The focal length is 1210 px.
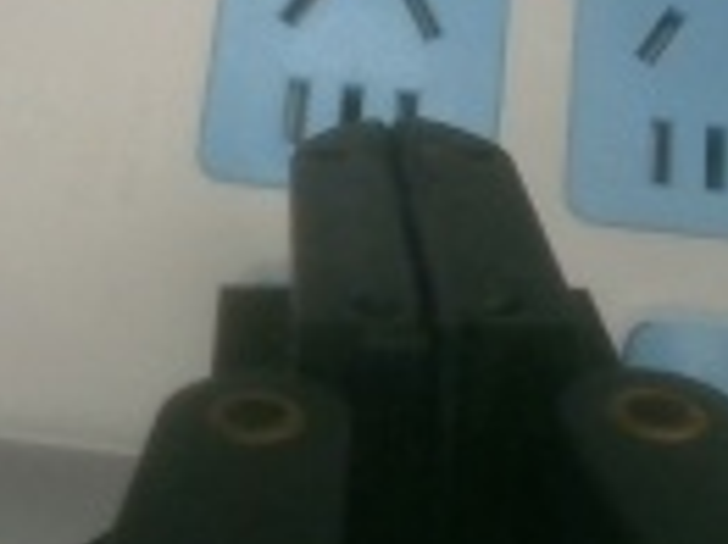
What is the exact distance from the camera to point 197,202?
13.8cm

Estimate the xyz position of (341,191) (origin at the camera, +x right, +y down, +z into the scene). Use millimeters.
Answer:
(-2, -7, 97)

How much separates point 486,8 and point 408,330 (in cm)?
7.2

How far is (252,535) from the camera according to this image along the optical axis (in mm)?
63

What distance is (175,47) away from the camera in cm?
14.1

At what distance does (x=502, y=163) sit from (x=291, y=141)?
4.3cm

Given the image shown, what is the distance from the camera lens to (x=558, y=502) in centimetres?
7.5

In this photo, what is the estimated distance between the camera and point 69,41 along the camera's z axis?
0.140m

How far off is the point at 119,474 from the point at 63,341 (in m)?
0.032

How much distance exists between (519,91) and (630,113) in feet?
0.043

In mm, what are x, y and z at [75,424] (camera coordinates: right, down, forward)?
(-32, 17, 134)

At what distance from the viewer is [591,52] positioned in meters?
0.143

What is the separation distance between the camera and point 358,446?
81mm

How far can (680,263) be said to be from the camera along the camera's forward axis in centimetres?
13.9

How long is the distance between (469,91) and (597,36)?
1.7 centimetres

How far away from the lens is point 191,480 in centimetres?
6.7

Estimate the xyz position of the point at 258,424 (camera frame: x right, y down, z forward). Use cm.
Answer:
(-0.7, 0.9, 7.5)
